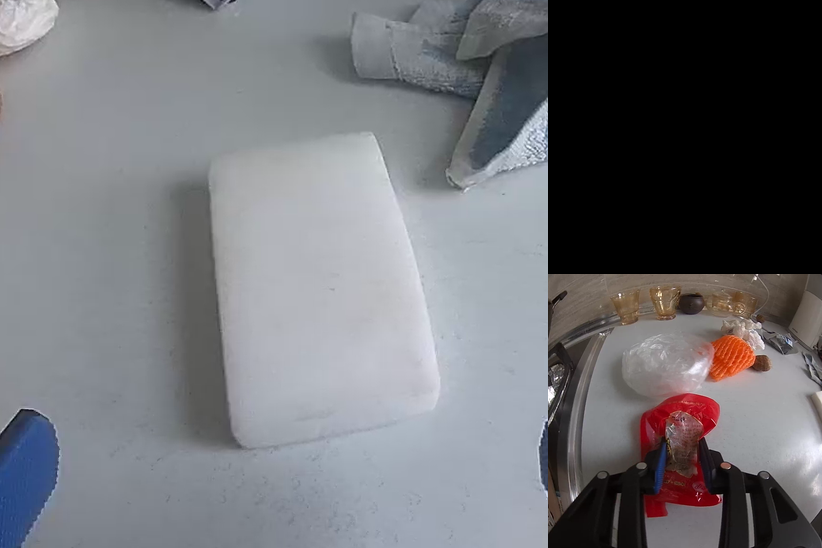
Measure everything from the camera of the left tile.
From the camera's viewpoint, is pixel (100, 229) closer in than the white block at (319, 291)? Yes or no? no
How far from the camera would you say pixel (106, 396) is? 18.5 cm
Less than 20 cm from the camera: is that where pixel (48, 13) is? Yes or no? no
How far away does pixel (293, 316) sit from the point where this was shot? 17.0 cm
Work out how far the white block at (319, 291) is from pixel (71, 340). 8.9 cm
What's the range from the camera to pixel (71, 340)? 19.6 cm
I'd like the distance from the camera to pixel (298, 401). 15.8 cm
